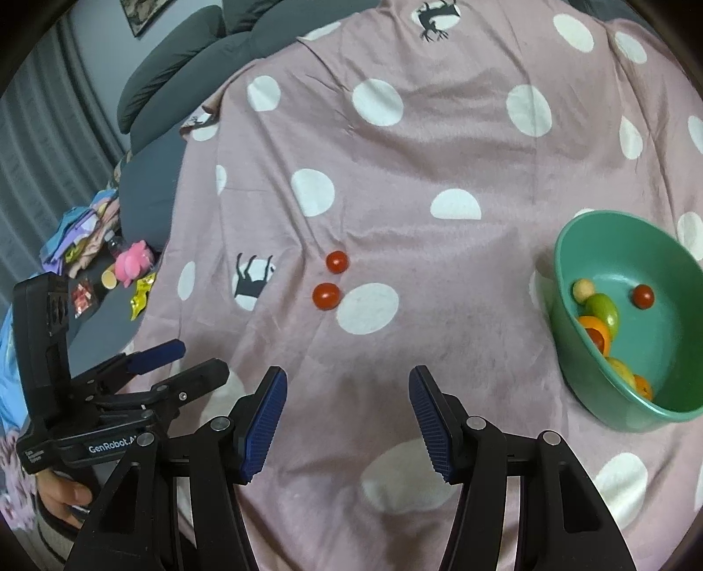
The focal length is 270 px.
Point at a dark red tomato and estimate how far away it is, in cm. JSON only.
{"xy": [338, 260], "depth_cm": 33.6}
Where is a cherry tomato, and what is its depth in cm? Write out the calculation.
Position in the image: (325, 296)
Edge pixels: (312, 296), (341, 296)
Apparent size = 341 - 312 = 29 px
True size ~ 3.3 cm
Distance = focal length * true size / apparent size = 270 * 3.3 / 29 = 30.7 cm
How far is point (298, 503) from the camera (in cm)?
14.6
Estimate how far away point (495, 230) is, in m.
0.27
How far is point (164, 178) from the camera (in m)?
0.49
